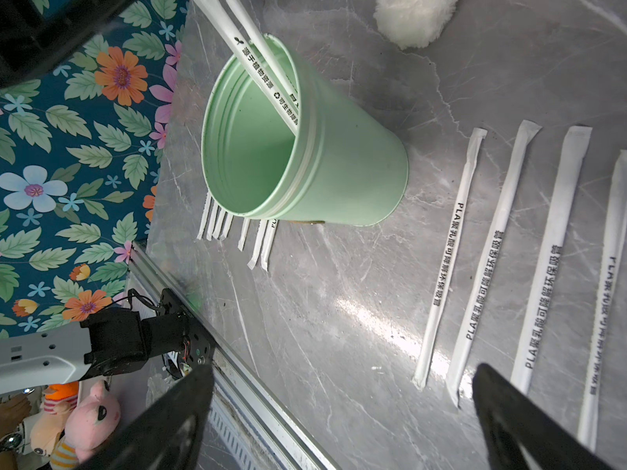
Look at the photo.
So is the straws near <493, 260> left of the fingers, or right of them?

Right

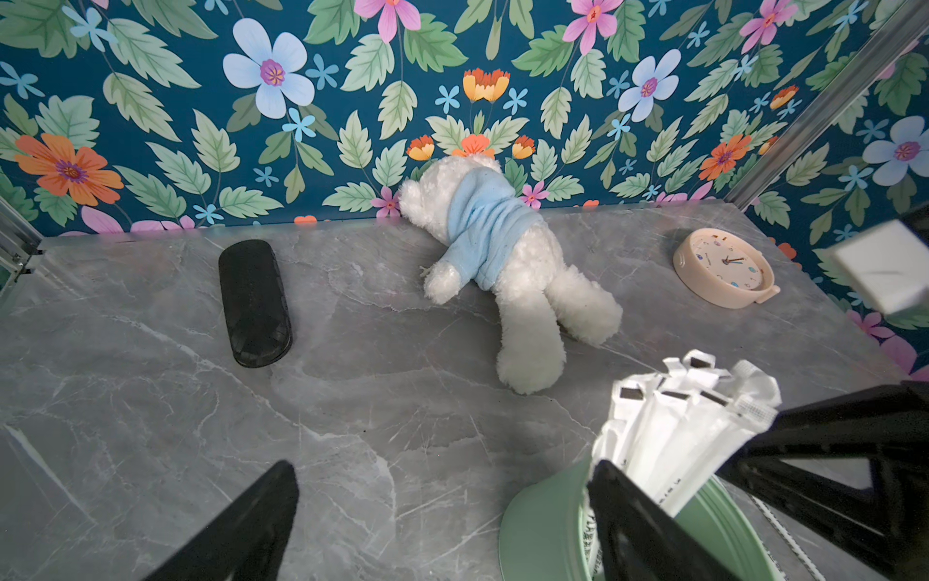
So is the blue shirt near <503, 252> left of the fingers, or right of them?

Right

